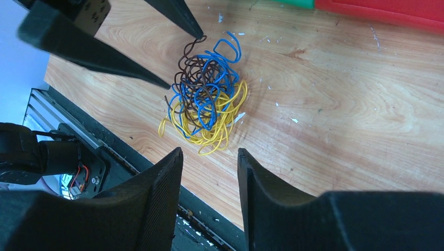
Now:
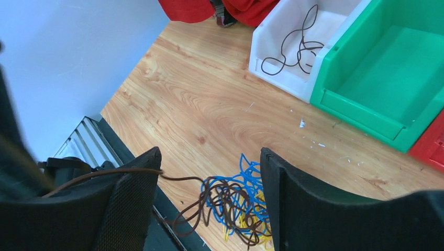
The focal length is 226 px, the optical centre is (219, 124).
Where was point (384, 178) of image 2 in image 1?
[302, 47]
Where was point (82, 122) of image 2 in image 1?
[31, 95]
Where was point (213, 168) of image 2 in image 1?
[151, 95]
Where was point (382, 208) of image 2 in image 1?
on the gripper
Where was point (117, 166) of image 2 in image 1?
[72, 125]
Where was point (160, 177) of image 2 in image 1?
[109, 121]
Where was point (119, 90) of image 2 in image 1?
hidden
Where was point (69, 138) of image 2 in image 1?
[26, 115]
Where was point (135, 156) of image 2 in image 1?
[84, 109]
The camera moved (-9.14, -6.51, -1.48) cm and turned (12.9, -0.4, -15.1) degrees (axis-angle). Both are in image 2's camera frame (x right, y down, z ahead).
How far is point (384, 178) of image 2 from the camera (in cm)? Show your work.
In image 1: (302, 47)
Lens distortion: small
Without the rotation = (302, 47) rotated by (-12.9, 0.4, 15.1) degrees = (311, 123)
Disparity in x = 311 - 384 = -73 px
Pixels from centre = 311 - 219 = 92 px
Depth = (focal length * move right - pixels from centre * move ahead) / disparity = (226 * (-9.14) - 92 * (-1.48)) / (-73) = (-2065.64 - (-136.16)) / (-73) = -1929.48 / (-73) = 26.4 cm
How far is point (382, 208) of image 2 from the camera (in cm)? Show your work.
In image 1: it moves with the camera, so can't triangulate
Depth by eye ≈ 4.2 cm
